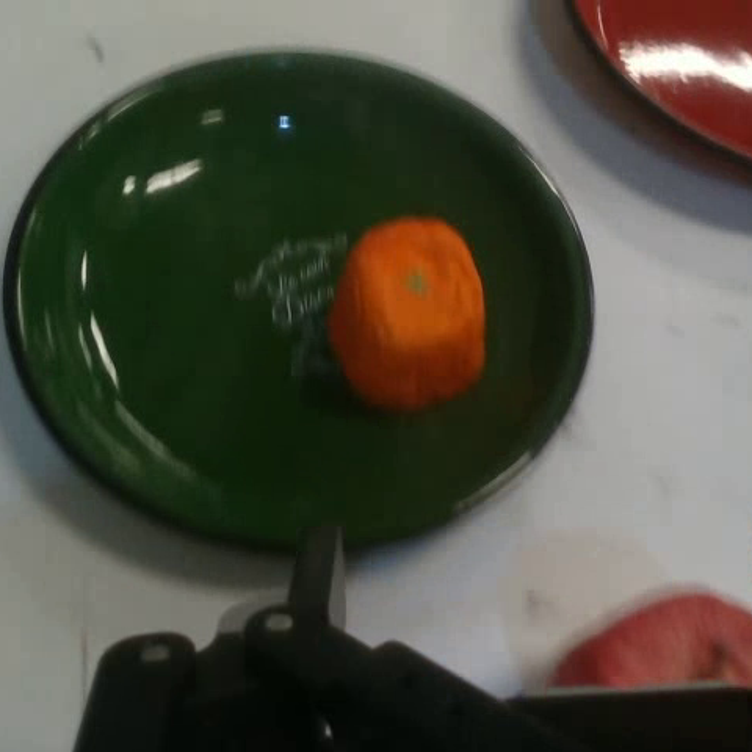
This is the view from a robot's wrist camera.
When sorting by increasing size, is it an error if the green plate at (185, 234) comes later than the orange toy fruit at (408, 314)? Answer: no
If a lid made to fit the orange toy fruit at (408, 314) were put over the green plate at (185, 234), would it be too small? Answer: yes
Which side of the green plate at (185, 234) do I nudge, left or right, so it ends up farther from the middle of the image? Answer: right
